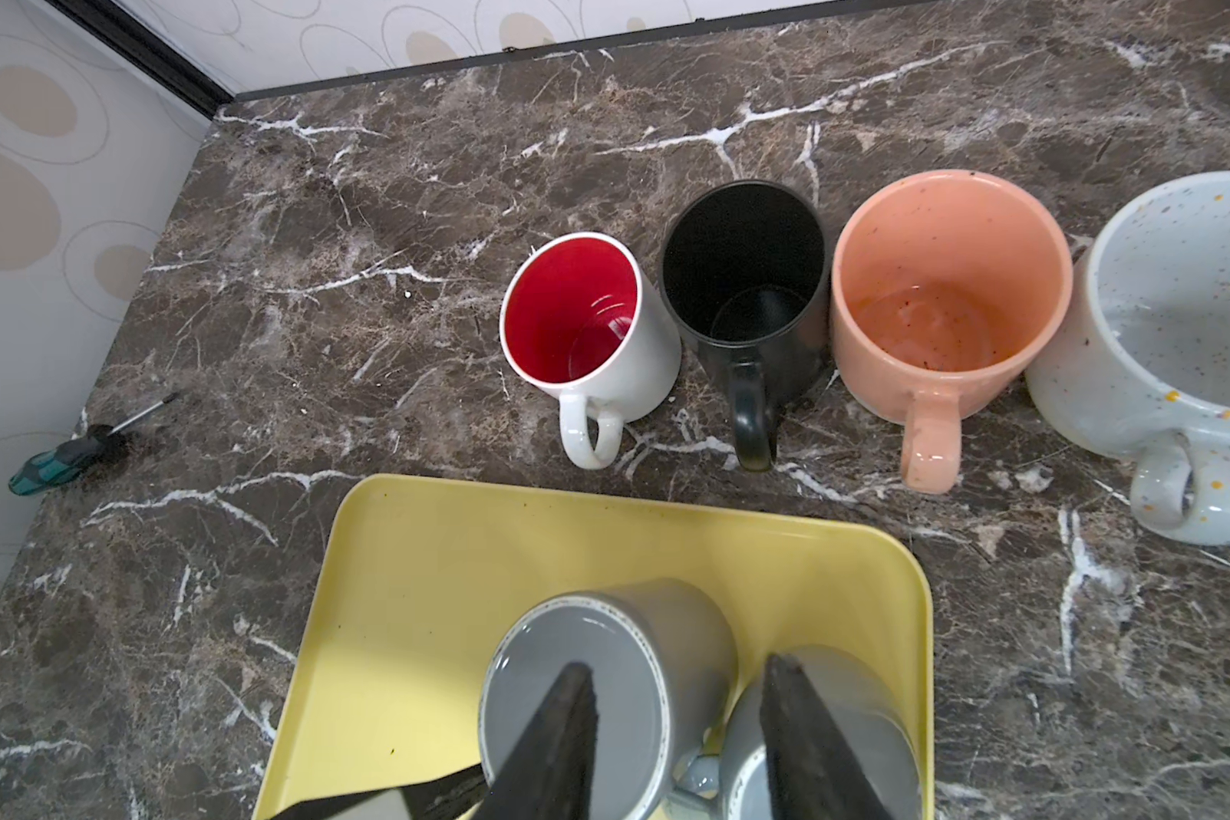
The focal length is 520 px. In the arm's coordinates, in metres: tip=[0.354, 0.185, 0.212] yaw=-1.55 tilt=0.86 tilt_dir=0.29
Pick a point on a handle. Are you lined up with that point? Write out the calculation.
Handle: pixel (1205, 456)
Where the gripper would land if lowered straight down: (784, 624)
Offset right in the image ≈ 0.156 m
Offset up in the image ≈ 0.055 m
Image right, in the arm's axes = (cos(yaw), sin(yaw)) = (cos(-1.55), sin(-1.55)) = (0.021, -1.000)
Image up, in the arm's axes = (-sin(yaw), cos(yaw)) = (1.000, 0.021)
Move = offset right × image right + offset up × image up = 0.156 × (0.021, -1.000) + 0.055 × (1.000, 0.021) = (0.058, -0.155) m
Target = tip + move = (0.354, 0.185) + (0.058, -0.155) = (0.412, 0.030) m
Distance to move = √(0.058² + (-0.155)²) = 0.165 m
Lined up (within 0.02 m)? 0.165 ≥ 0.02, so no
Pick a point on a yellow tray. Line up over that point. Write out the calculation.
Yellow tray: pixel (447, 555)
Where the gripper would land if lowered straight down: (784, 624)
Offset right in the image ≈ -0.216 m
Offset up in the image ≈ 0.038 m
Image right, in the arm's axes = (cos(yaw), sin(yaw)) = (cos(-1.55), sin(-1.55)) = (0.021, -1.000)
Image up, in the arm's axes = (-sin(yaw), cos(yaw)) = (1.000, 0.021)
Move = offset right × image right + offset up × image up = -0.216 × (0.021, -1.000) + 0.038 × (1.000, 0.021) = (0.033, 0.217) m
Target = tip + move = (0.354, 0.185) + (0.033, 0.217) = (0.387, 0.402) m
Distance to move = √(0.033² + 0.217²) = 0.219 m
Lined up already (within 0.02 m)? 0.219 ≥ 0.02, so no
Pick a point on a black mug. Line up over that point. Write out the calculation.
Black mug: pixel (744, 258)
Where the gripper would land if lowered straight down: (784, 624)
Offset right in the image ≈ -0.003 m
Offset up in the image ≈ 0.183 m
Image right, in the arm's axes = (cos(yaw), sin(yaw)) = (cos(-1.55), sin(-1.55)) = (0.021, -1.000)
Image up, in the arm's axes = (-sin(yaw), cos(yaw)) = (1.000, 0.021)
Move = offset right × image right + offset up × image up = -0.003 × (0.021, -1.000) + 0.183 × (1.000, 0.021) = (0.183, 0.007) m
Target = tip + move = (0.354, 0.185) + (0.183, 0.007) = (0.537, 0.192) m
Distance to move = √(0.183² + 0.007²) = 0.183 m
Lined up already (within 0.02 m)? 0.183 ≥ 0.02, so no
